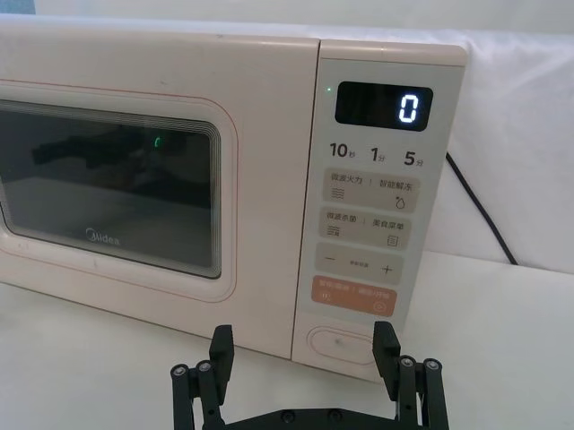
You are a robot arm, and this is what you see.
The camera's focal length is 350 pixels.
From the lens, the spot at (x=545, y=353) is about 336 mm away.
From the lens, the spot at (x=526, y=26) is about 414 mm away.
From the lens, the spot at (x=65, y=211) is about 311 mm away.
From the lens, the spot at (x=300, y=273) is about 256 mm away.
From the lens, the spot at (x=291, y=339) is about 282 mm away.
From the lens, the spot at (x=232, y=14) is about 518 mm away.
